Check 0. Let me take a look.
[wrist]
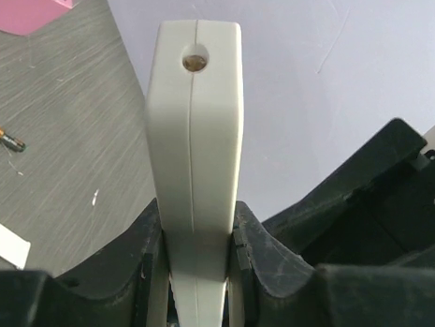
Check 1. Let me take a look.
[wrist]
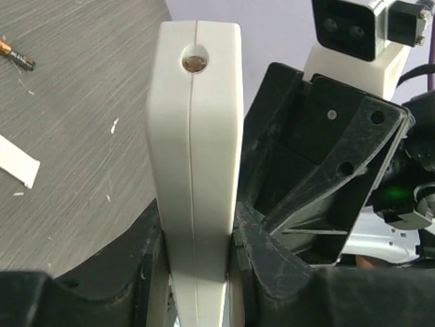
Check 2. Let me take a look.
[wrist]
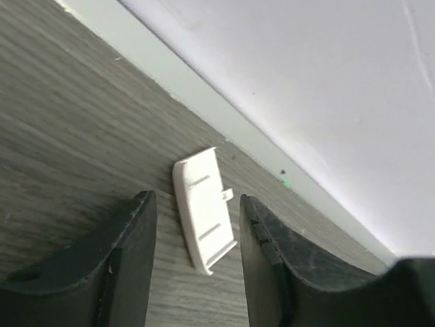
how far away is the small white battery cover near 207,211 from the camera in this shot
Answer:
approx. 175 millimetres
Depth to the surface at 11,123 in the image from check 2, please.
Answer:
approx. 110 millimetres
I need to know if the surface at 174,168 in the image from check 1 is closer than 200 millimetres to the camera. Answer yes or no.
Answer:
yes
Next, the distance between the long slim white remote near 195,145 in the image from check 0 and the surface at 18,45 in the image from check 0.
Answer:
approx. 401 millimetres
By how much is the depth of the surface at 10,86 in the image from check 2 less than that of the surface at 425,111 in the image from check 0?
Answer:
620 millimetres
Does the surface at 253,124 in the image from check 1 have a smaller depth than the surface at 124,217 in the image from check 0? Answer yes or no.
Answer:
yes
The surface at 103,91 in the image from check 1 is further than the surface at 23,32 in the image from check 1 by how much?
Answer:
approx. 106 millimetres
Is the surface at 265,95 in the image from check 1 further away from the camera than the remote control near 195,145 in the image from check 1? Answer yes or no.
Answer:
yes
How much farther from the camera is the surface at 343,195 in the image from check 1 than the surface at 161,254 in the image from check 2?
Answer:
83 millimetres
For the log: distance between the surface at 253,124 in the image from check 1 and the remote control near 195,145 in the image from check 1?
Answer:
approx. 169 millimetres
